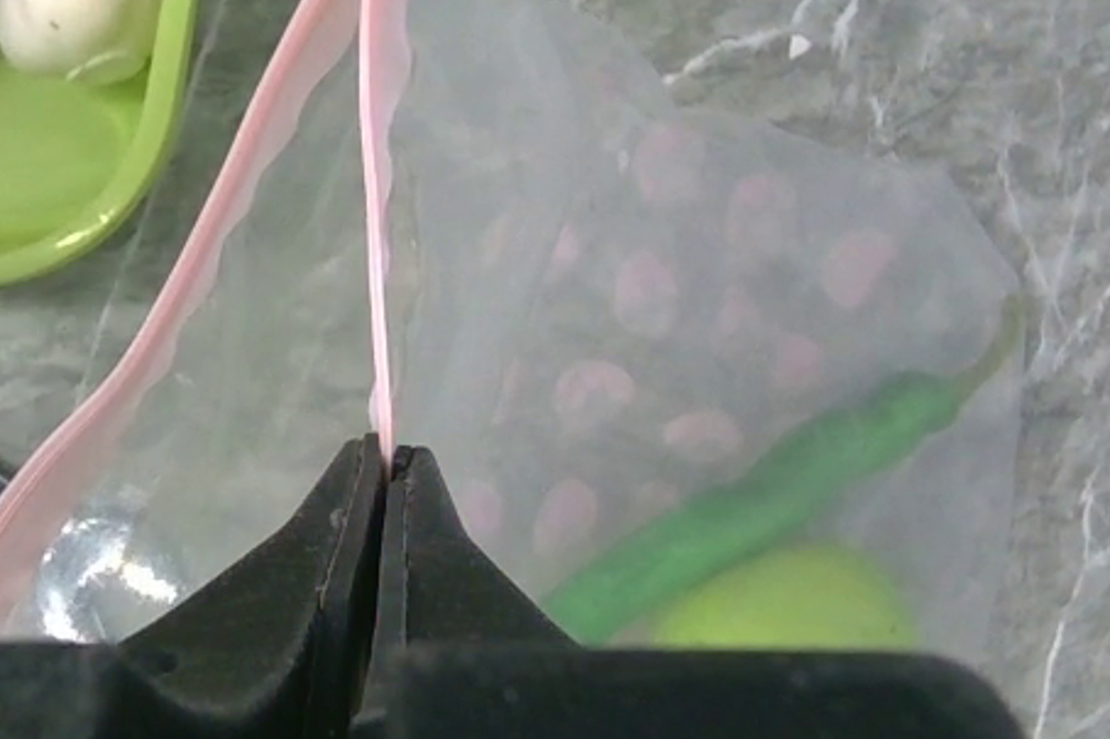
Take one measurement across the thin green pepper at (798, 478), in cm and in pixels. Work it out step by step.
Physical span ≈ 2.8 cm
Endpoints: (776, 443), (820, 511)
Span in pixels = √((820 − 776)² + (511 − 443)²) = 81 px
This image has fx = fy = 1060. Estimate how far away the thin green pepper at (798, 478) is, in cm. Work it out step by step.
Distance = focal length × physical span ÷ span in pixels = 1060 × 2.8 ÷ 81 = 36.6 cm
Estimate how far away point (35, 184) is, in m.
0.380
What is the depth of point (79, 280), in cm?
38.2
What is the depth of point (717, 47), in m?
0.375
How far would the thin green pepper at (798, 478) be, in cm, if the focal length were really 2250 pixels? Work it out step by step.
Distance = focal length × physical span ÷ span in pixels = 2250 × 2.8 ÷ 81 = 77.8 cm
